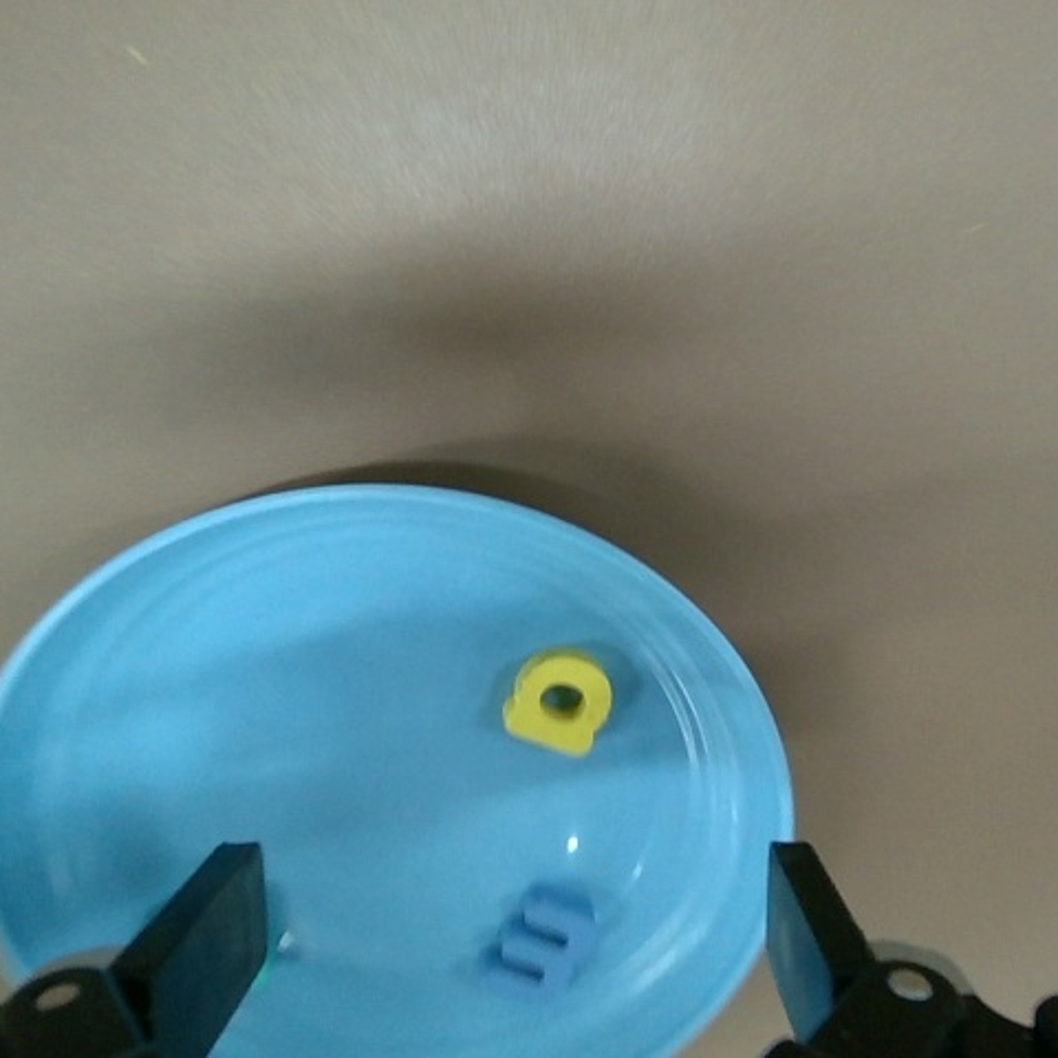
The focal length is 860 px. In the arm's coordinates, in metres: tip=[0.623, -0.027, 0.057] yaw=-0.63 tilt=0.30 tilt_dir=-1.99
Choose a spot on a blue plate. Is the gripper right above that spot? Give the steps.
Blue plate: at (195, 706)
Spot straight below the gripper: (517, 712)
Error right in the image ≈ -0.080 m
Error up in the image ≈ 0.003 m
Image right, in the arm's axes = (cos(yaw), sin(yaw)) = (cos(-0.63), sin(-0.63)) = (0.808, -0.589)
Image up, in the arm's axes = (-sin(yaw), cos(yaw)) = (0.589, 0.808)
Move = error right × image right + error up × image up = -0.080 × (0.808, -0.589) + 0.003 × (0.589, 0.808) = (-0.063, 0.050) m
Target = tip + move = (0.623, -0.027) + (-0.063, 0.050) = (0.560, 0.023) m
Distance to move = √((-0.063)² + 0.050²) = 0.080 m
Lined up (within 0.02 m)? 0.080 ≥ 0.02, so no
